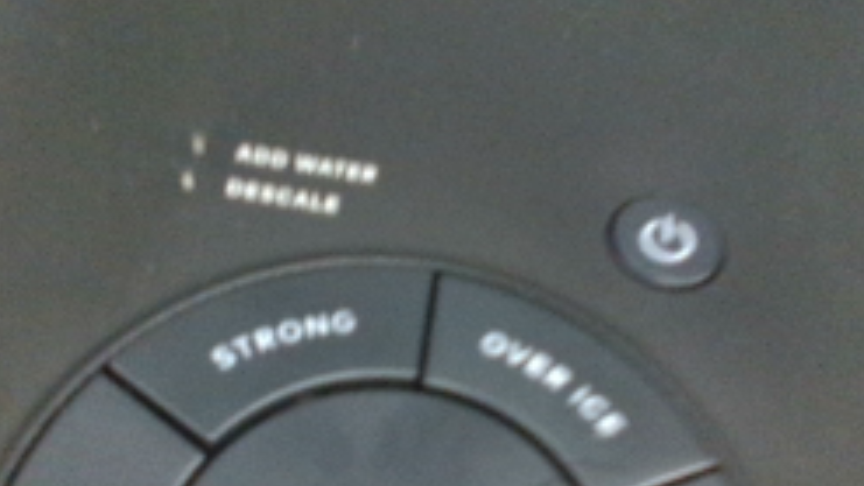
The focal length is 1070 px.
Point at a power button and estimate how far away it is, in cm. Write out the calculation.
Position in the image: (666, 243)
Opposite edges: (613, 244), (722, 244)
Apparent size = 722 - 613 = 109 px
True size ≈ 1.2 cm
Depth = focal length * true size / apparent size = 1070 * 1.2 / 109 = 11.8 cm
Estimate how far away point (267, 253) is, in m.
0.106
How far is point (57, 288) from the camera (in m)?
0.102
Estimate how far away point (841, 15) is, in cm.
13.4
